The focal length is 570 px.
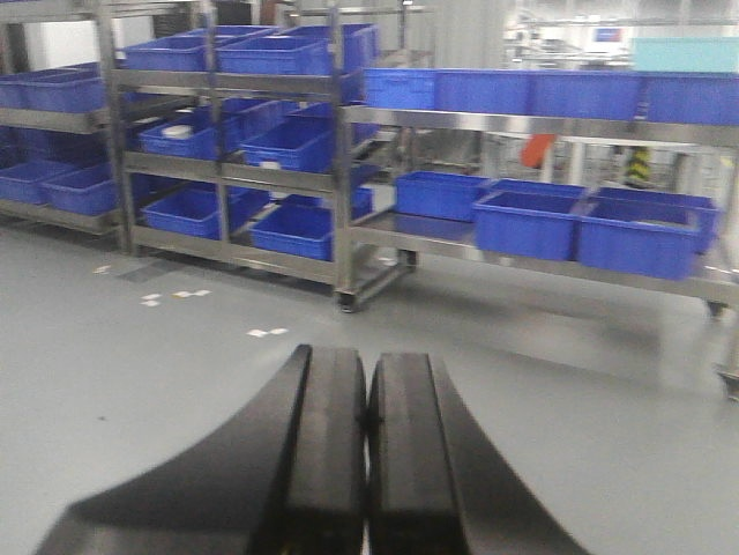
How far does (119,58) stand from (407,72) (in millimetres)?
1571

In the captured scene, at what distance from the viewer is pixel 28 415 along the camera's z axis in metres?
1.761

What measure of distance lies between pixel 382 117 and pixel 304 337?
934 mm

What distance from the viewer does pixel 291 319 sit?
7.686ft

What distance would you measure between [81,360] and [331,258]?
1.074 meters

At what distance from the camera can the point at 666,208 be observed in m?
2.286

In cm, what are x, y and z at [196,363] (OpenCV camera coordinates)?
(-56.3, 39.4, 201.9)

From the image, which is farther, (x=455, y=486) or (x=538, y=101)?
(x=538, y=101)

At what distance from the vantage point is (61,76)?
3.264 meters

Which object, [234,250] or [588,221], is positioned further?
[234,250]

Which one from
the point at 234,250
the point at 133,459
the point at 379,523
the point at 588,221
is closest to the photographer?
the point at 379,523

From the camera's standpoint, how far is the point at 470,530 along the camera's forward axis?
0.064 metres

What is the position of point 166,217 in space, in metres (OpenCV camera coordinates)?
(-0.937, -0.169, 2.831)

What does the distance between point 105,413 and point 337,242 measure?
3.720 ft

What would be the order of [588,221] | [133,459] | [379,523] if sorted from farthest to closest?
1. [588,221]
2. [133,459]
3. [379,523]

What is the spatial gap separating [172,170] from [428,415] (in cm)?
290.6

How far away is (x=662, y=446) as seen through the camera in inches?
67.76

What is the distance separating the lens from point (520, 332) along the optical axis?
91.55 inches

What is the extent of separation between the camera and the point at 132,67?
2860 millimetres

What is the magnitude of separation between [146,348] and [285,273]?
2.381 feet

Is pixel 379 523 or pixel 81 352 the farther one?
pixel 81 352

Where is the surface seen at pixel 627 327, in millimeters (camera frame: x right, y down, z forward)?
(1132, 316, 2395)

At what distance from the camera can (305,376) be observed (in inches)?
3.91
